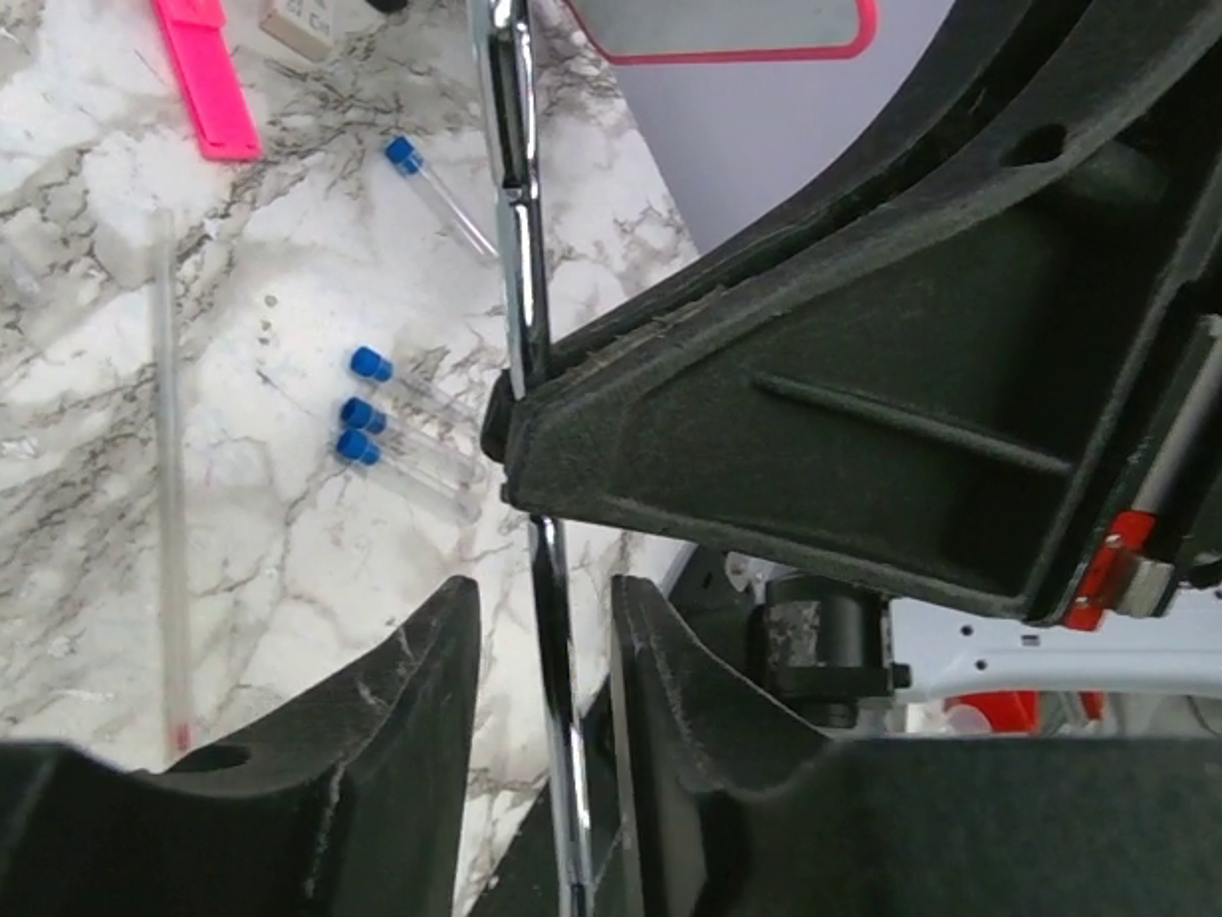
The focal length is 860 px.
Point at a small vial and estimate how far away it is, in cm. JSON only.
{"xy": [405, 157], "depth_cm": 44.0}
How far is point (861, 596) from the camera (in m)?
0.463
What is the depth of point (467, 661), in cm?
11.7
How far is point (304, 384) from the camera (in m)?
0.379
